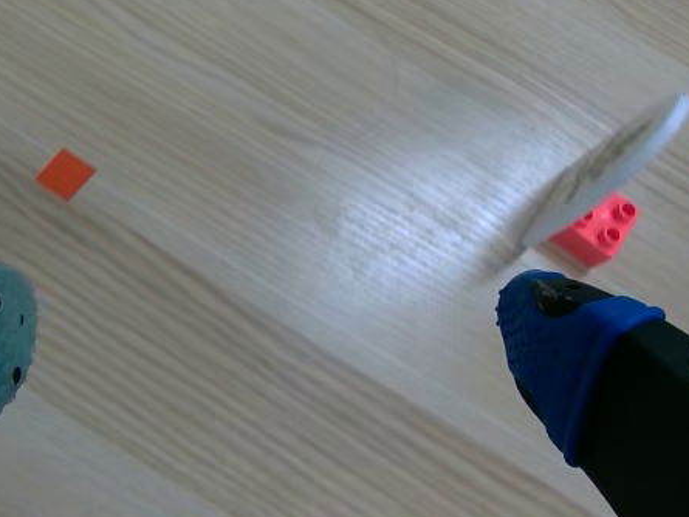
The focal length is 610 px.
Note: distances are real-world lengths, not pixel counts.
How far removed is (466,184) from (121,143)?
17.1cm

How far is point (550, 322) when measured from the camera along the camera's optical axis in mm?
101

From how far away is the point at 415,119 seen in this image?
31.7 centimetres

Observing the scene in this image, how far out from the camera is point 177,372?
263 mm

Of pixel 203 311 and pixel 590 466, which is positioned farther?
pixel 203 311

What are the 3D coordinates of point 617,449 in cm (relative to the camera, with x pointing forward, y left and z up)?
(8.9, -4.0, -2.8)

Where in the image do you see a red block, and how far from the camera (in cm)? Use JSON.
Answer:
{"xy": [596, 231], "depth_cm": 29.6}

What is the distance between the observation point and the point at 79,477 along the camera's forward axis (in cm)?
24.5

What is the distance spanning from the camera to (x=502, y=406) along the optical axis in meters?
0.285

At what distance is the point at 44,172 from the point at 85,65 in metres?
0.058

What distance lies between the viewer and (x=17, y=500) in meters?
0.239

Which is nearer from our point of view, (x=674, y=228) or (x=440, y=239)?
(x=440, y=239)

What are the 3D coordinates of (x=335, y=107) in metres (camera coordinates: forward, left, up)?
(0.310, 0.005, 0.077)

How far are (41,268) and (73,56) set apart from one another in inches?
4.21

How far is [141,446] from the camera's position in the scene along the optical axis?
0.253 meters

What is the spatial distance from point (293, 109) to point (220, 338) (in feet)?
0.394

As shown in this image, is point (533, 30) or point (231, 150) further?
point (533, 30)

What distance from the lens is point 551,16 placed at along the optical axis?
349 millimetres
